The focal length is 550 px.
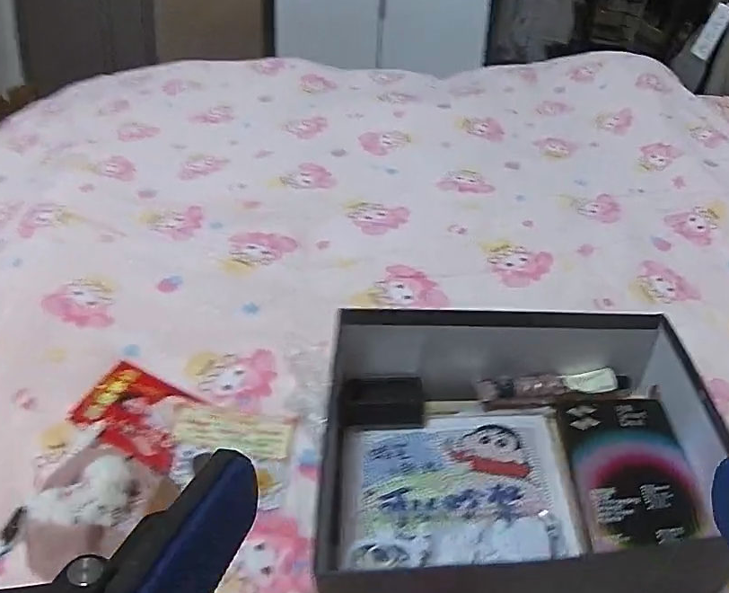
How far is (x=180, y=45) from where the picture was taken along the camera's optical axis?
192.6 cm

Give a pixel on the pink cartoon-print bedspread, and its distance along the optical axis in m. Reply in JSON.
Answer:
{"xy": [483, 198], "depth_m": 0.774}

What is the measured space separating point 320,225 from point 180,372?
0.28m

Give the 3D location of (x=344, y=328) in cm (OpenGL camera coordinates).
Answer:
(-1.7, -2.6, -46.2)

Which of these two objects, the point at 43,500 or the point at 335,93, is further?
the point at 335,93

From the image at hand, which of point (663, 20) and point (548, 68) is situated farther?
point (663, 20)

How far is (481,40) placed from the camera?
180.1 cm

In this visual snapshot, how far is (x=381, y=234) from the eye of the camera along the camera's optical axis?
2.301 ft

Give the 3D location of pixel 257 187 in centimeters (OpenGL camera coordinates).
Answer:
(-16.3, 16.0, -80.1)

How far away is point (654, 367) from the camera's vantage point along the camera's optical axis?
45.7 centimetres

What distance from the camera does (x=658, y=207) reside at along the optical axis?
0.73 metres

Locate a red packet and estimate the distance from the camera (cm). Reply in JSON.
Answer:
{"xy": [123, 408], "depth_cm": 47.4}

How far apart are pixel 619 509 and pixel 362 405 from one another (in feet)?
0.70

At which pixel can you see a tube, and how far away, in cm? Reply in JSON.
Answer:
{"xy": [546, 385], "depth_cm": 45.6}

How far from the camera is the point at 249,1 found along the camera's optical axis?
71.38 inches

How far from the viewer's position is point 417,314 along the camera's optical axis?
45.3 centimetres

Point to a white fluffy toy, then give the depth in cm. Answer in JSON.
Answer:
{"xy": [92, 490], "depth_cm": 38.7}

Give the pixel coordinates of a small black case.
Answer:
(384, 399)

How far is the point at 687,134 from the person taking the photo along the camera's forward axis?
84.4cm

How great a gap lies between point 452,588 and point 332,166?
68.6 centimetres

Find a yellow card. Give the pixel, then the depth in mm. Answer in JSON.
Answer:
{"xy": [232, 436], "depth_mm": 457}

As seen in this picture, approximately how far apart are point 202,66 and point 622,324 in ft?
3.71

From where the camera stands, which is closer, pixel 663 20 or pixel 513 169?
pixel 513 169
